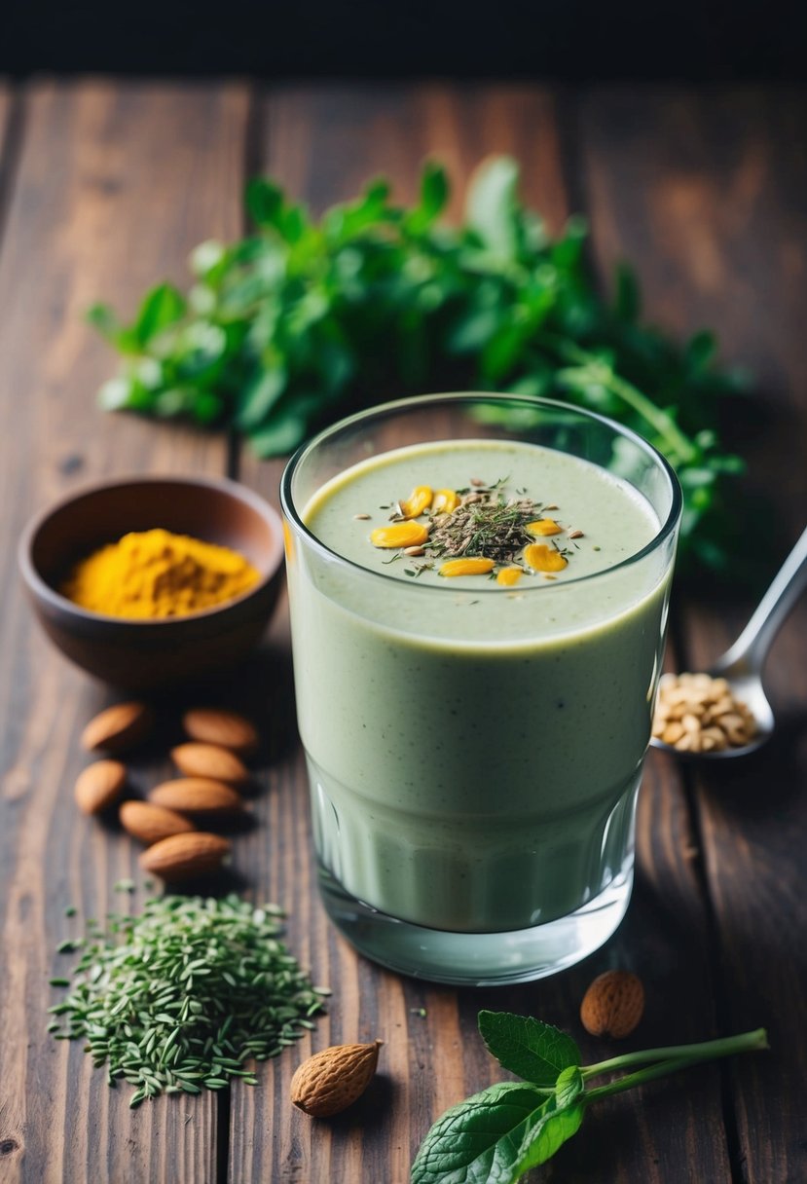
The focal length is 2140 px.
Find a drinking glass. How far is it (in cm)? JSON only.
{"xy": [476, 717], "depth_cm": 42.2}
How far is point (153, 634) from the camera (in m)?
0.51
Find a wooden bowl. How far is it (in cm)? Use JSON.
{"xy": [161, 636], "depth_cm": 51.1}
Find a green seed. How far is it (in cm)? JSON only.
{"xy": [186, 993], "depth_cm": 45.0}
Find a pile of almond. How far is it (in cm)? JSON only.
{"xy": [177, 796], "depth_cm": 49.9}
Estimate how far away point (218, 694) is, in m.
0.54
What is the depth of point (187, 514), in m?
0.55
